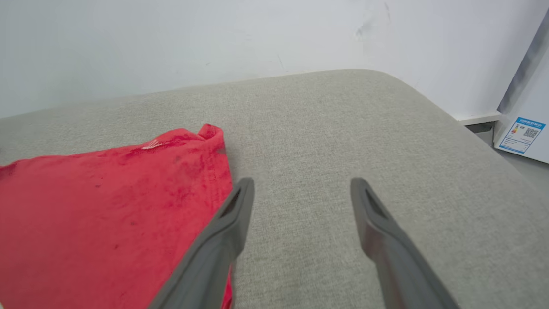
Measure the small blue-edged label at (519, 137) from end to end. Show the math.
True span: about 10.8 cm
Edge pixels: (510, 151), (532, 120)
Apparent span = sqrt((532 - 510)^2 + (151 - 120)^2) = 38 px
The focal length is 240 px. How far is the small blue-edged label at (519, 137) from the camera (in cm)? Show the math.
Depth = focal length * true span / apparent span = 240 * 10.8 / 38 = 68.2 cm
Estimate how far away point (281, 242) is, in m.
0.17
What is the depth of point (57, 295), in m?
0.14
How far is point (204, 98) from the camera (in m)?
0.35
